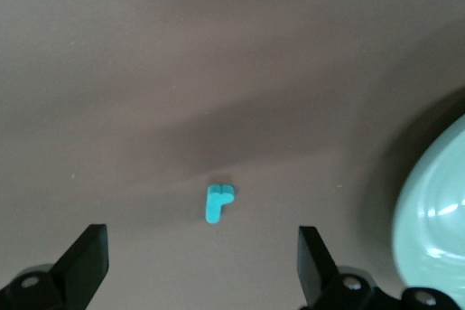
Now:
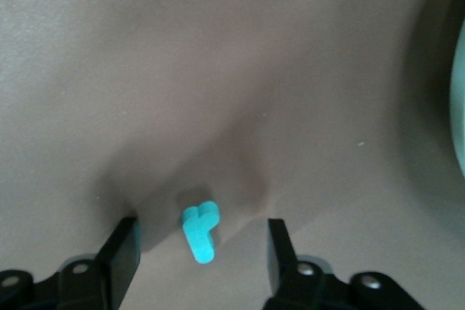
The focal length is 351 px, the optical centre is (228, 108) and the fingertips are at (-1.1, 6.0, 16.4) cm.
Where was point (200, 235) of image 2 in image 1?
[216, 205]
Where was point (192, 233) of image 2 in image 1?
[211, 201]
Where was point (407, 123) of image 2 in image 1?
[373, 186]
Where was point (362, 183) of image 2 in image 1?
[328, 210]
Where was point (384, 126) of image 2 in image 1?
[358, 182]
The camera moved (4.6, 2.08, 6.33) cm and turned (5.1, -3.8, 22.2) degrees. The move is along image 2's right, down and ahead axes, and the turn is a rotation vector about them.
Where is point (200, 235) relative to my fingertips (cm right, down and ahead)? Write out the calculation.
In image 1: (216, 205)
Lens distortion: small
With the camera's turn undone = (216, 205) rotated by (-5.1, 3.8, -22.2) degrees = (284, 232)
Disparity in x = 284 − 200 = 84 px
Pixels from centre = 284 − 228 = 56 px
Depth = (focal length × move right − pixels from centre × move ahead) ÷ disparity = (351 × 4.6 − 56 × 6.33) ÷ 84 = (1614.6 − 354.48) ÷ 84 = 1260.12 ÷ 84 = 15.0 cm
Right of the camera = (x − centre x) × depth ÷ focal length = (200 − 228) × 15.0 ÷ 351 = -1.2 cm
Down from the camera = (y − centre y) × depth ÷ focal length = (235 − 108) × 15.0 ÷ 351 = 5.4 cm
Offset = (right, down, depth) − fingertips = (-1.2, 5.4, 15.0) − (-1.1, 6.0, 16.4) = (-0.1, -0.6, -1.4) cm
Would the fingertips close on that exact spot? yes
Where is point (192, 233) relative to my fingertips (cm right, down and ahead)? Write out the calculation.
In image 1: (211, 201)
Lens distortion: small
With the camera's turn undone = (211, 201) rotated by (-5.1, 3.8, -22.2) degrees = (277, 230)
Disparity in x = 277 − 192 = 85 px
Pixels from centre = 277 − 228 = 49 px
Depth = (focal length × move right − pixels from centre × move ahead) ÷ disparity = (351 × 4.6 − 49 × 6.33) ÷ 85 = (1614.6 − 310.17) ÷ 85 = 1304.43 ÷ 85 = 15.3 cm
Right of the camera = (x − centre x) × depth ÷ focal length = (192 − 228) × 15.3 ÷ 351 = -1.6 cm
Down from the camera = (y − centre y) × depth ÷ focal length = (233 − 108) × 15.3 ÷ 351 = 5.4 cm
Offset = (right, down, depth) − fingertips = (-1.6, 5.4, 15.3) − (-1.1, 6.0, 16.4) = (-0.5, -0.6, -1.1) cm
Would the fingertips close on that exact spot? yes
